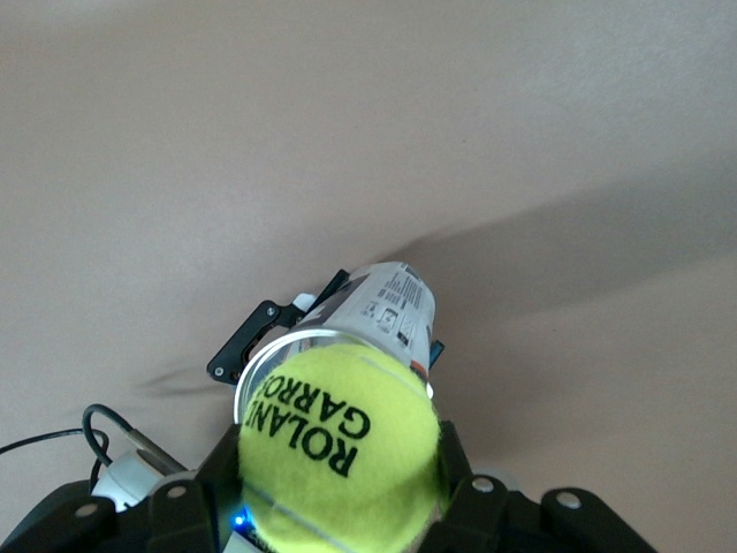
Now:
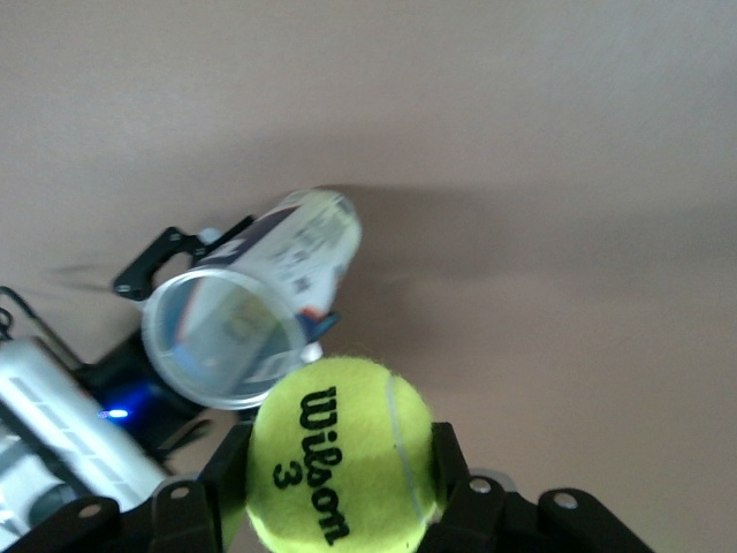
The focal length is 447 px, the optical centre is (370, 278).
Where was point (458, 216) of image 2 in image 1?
[533, 255]
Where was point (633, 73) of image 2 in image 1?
[688, 57]
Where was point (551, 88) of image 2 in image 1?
[598, 99]
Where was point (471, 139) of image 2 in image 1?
[526, 174]
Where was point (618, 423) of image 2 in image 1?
out of view
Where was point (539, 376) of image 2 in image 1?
[679, 417]
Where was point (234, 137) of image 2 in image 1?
[284, 233]
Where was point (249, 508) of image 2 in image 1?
on the gripper
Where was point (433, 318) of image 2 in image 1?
[533, 374]
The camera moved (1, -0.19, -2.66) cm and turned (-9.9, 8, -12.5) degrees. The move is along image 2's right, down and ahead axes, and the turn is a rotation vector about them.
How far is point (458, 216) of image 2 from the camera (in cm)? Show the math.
Match in image 1: (533, 255)
Lens distortion: small
With the camera's turn undone = (533, 255) rotated by (9.9, -8, 12.5) degrees = (477, 208)
Shift in x = 477 - 458 = 19 px
Pixels from centre = 477 - 370 = 107 px
Depth = (focal length * move right - pixels from centre * move ahead) / shift = (447 * 1 - 107 * (-2.66)) / 19 = (447 - (-284.62)) / 19 = 731.62 / 19 = 38.5 cm
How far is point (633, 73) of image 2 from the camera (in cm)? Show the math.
Match in image 1: (688, 57)
Lens distortion: small
With the camera's turn undone = (688, 57) rotated by (9.9, -8, 12.5) degrees = (671, 49)
Shift in x = 671 - 633 = 38 px
Pixels from centre = 671 - 370 = 301 px
Depth = (focal length * move right - pixels from centre * move ahead) / shift = (447 * 1 - 301 * (-2.66)) / 38 = (447 - (-800.66)) / 38 = 1247.66 / 38 = 32.8 cm
